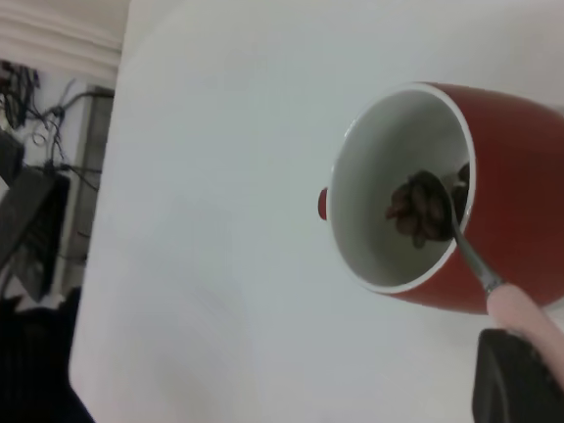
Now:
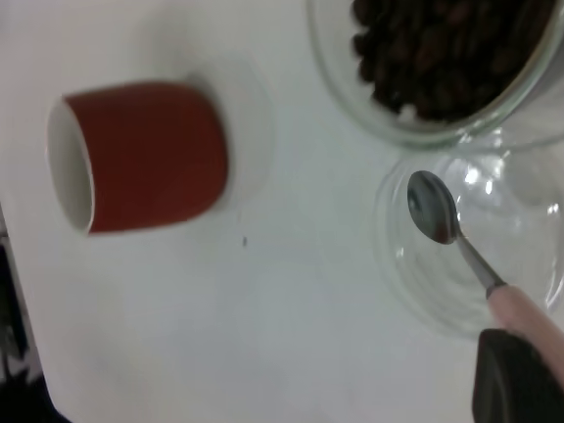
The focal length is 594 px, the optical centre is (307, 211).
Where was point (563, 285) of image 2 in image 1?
out of view
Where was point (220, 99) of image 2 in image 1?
out of view
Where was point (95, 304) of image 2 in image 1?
[200, 310]
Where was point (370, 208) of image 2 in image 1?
out of view
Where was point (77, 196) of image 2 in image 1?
[357, 218]
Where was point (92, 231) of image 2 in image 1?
[402, 295]
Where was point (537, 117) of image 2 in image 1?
out of view
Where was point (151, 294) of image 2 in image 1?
[311, 347]
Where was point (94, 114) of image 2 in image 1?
[490, 119]
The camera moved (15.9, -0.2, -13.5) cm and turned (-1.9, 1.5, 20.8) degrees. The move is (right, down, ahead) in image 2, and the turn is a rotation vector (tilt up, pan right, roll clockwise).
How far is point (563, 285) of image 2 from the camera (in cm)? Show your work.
In image 1: out of view, so can't triangulate
Depth by eye ≈ 22.1 cm
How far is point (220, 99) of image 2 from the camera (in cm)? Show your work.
In image 1: out of view, so can't triangulate
Depth by eye ≈ 37.5 cm
